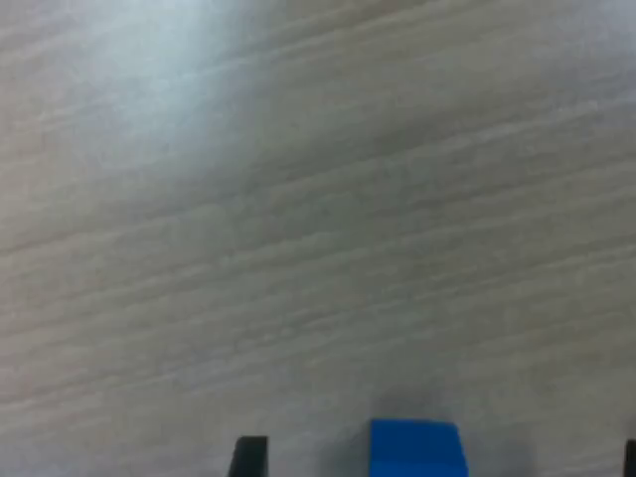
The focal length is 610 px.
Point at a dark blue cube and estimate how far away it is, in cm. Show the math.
Location: (407, 447)
Edge pixels: (371, 448), (461, 448)
Size in the image = 461 - 371 = 90 px
True size ≈ 2.5 cm
Distance from the camera = focal length * true size / size in the image = 610 * 2.5 / 90 = 16.9 cm
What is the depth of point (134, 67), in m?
0.173
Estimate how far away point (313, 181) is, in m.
0.174
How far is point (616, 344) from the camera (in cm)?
17.4
